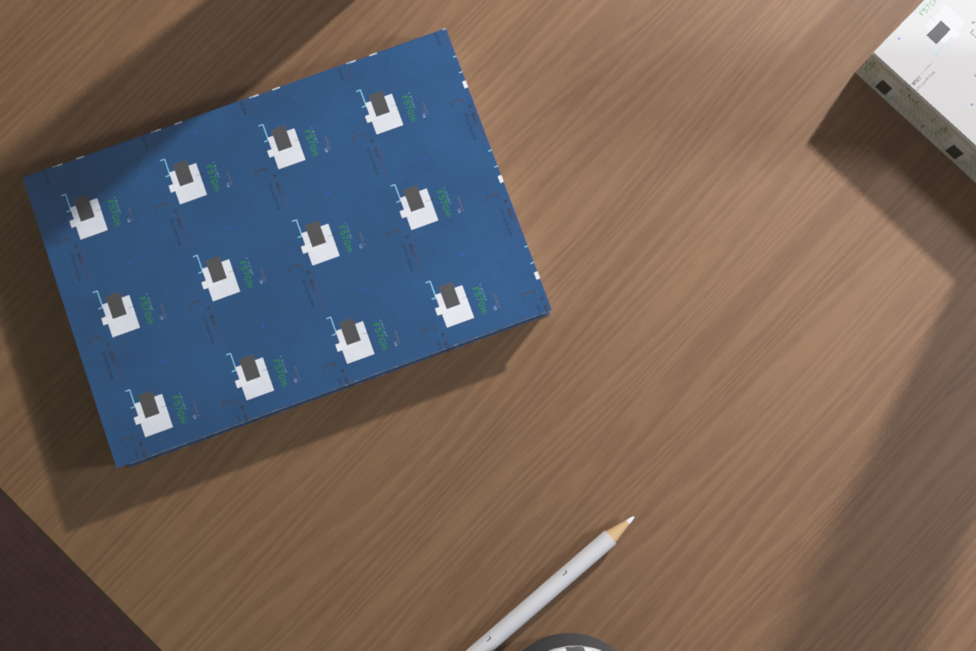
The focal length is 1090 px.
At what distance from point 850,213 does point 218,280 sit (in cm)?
34.5

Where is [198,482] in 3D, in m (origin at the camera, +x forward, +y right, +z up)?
(0.586, -0.155, -0.084)

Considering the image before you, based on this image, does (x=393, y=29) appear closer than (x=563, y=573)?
No

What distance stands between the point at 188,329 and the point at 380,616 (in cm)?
18.2

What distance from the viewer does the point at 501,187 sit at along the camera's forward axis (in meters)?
0.585

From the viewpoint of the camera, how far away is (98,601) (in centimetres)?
119.5

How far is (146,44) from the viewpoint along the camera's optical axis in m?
0.615

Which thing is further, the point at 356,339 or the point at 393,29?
the point at 393,29

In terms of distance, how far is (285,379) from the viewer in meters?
0.573

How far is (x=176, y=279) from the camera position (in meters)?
0.580

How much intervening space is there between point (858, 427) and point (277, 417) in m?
0.313

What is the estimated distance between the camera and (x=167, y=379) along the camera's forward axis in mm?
574

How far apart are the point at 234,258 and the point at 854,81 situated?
0.355 meters

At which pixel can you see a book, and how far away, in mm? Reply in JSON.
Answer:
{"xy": [284, 248], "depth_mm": 582}

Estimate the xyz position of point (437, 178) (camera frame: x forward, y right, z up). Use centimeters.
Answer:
(58.6, -2.7, 7.9)

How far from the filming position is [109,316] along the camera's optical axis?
1.895 ft

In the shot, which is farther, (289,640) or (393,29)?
(393,29)

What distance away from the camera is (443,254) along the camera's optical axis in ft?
1.906
